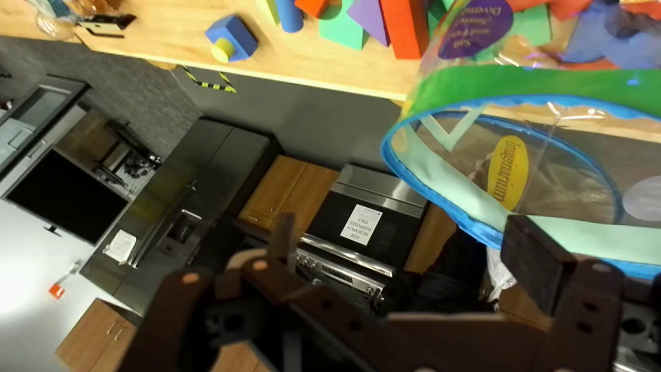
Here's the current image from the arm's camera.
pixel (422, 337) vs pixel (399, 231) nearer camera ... Pixel (422, 337)
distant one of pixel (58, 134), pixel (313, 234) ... Pixel (58, 134)
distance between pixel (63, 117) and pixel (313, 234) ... 3.83 m
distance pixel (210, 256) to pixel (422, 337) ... 2.92 m
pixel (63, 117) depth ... 4.53 m
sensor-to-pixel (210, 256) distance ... 2.82 m
